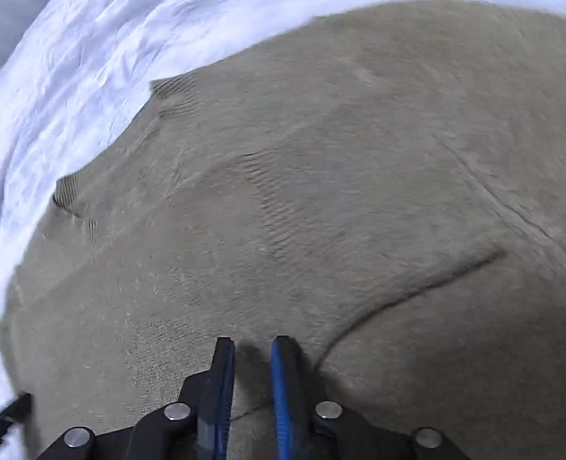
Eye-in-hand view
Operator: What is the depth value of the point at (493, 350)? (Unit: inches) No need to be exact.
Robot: ~3 in
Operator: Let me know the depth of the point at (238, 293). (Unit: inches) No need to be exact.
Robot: ~5 in
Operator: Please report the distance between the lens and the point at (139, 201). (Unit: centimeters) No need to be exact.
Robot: ~18 cm
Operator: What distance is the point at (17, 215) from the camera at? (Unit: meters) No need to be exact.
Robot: ~0.29 m
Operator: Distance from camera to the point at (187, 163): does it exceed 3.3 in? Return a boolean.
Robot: true
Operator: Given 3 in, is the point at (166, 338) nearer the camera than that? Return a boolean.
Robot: false
